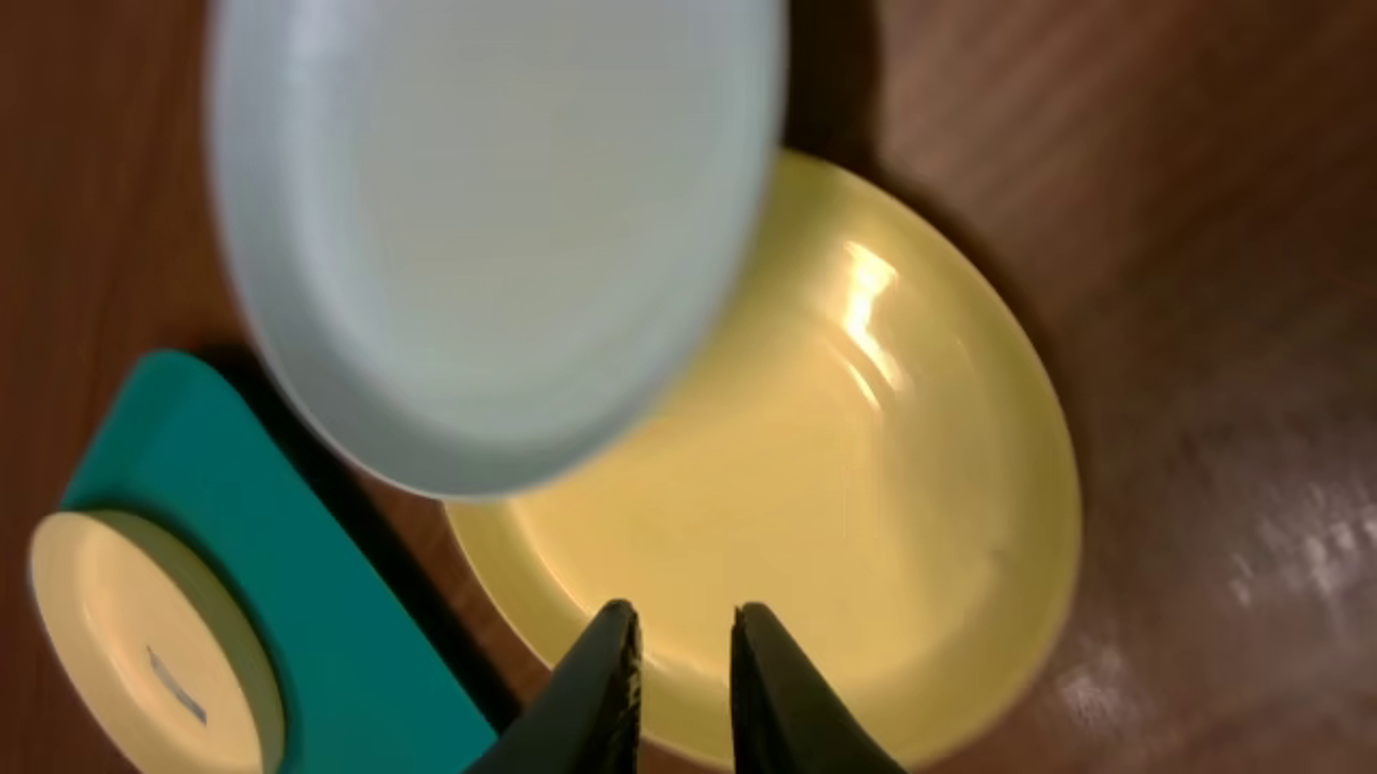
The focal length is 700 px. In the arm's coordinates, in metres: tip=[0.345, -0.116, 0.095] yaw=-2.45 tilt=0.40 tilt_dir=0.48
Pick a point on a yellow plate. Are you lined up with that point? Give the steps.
Yellow plate: pixel (861, 495)
Where the gripper would land: (832, 398)
Gap right in the image ~ 0.010 m
Gap up in the image ~ -0.026 m
Image right, in the arm's axes = (cos(yaw), sin(yaw)) = (cos(-2.45), sin(-2.45)) = (-0.770, -0.638)
Image up, in the arm's axes = (-sin(yaw), cos(yaw)) = (0.638, -0.770)
Move = gap right * image right + gap up * image up = 0.010 * (-0.770, -0.638) + (-0.026) * (0.638, -0.770) = (-0.024, 0.014) m
Target = tip + move = (0.345, -0.116) + (-0.024, 0.014) = (0.321, -0.102) m
Distance to move = sqrt((-0.024)**2 + 0.014**2) = 0.028 m
Lined up (within 0.02 m)? 0.028 >= 0.02, so no
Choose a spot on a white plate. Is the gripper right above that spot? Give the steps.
White plate: pixel (498, 216)
Where the gripper would land: (832, 398)
Gap right in the image ~ -0.101 m
Gap up in the image ~ 0.042 m
Image right, in the arm's axes = (cos(yaw), sin(yaw)) = (cos(-2.45), sin(-2.45)) = (-0.770, -0.638)
Image up, in the arm's axes = (-sin(yaw), cos(yaw)) = (0.638, -0.770)
Move = gap right * image right + gap up * image up = -0.101 * (-0.770, -0.638) + 0.042 * (0.638, -0.770) = (0.105, 0.032) m
Target = tip + move = (0.345, -0.116) + (0.105, 0.032) = (0.450, -0.084) m
Distance to move = sqrt(0.105**2 + 0.032**2) = 0.110 m
Lined up (within 0.02 m)? 0.110 >= 0.02, so no
